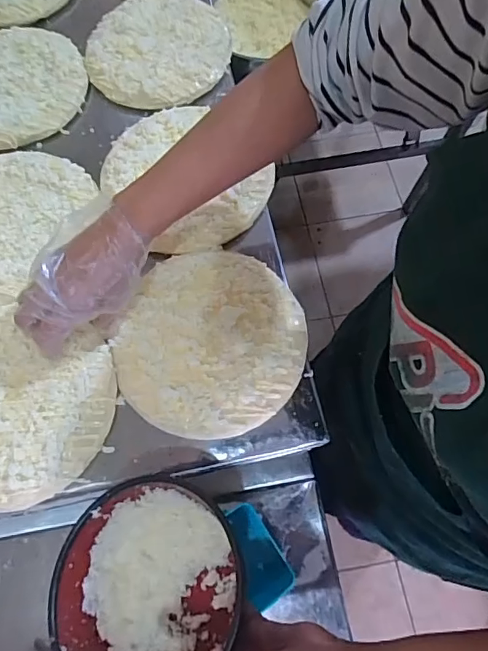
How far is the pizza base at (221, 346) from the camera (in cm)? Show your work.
Endpoints: (110, 346), (308, 346)
Real size: about 20.3 cm
Size in pixels = 308 - 110 = 198 px
Focal length: about 480 px
Distance = focal length * real size / size in pixels = 480 * 20.3 / 198 = 49.2 cm
